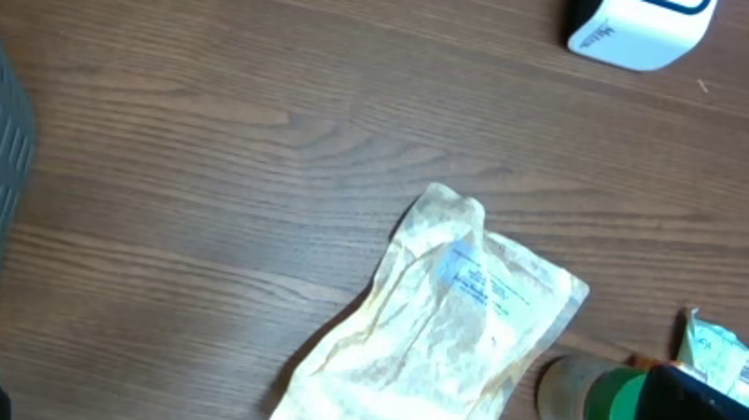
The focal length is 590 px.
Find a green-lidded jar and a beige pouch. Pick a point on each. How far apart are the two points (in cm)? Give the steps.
Green-lidded jar: pixel (590, 388), depth ≈ 38.4 cm
Beige pouch: pixel (402, 386), depth ≈ 41.3 cm
Difference in the image plane ≈ 11.9 cm
Depth difference = 41.3 - 38.4 = 2.9 cm
Distance = sqrt(difference in the image plane^2 + depth difference^2) = sqrt(11.9^2 + 2.9^2) = 12.2 cm
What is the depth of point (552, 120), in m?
0.488
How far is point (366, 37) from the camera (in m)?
0.474
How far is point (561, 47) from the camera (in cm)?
49.9
